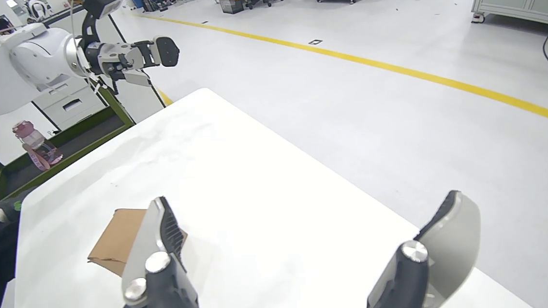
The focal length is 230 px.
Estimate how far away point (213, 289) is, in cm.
32.1
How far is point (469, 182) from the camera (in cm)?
106.3
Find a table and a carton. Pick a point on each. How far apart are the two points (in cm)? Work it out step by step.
Table: pixel (235, 154), depth ≈ 49.3 cm
Carton: pixel (115, 236), depth ≈ 31.0 cm
Difference in the image plane ≈ 18.1 cm
Depth difference = 49.3 - 31.0 = 18.3 cm
Distance = √(difference in the image plane² + depth difference²) = √(18.1² + 18.3²) = 25.7 cm
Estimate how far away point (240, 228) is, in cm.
37.7
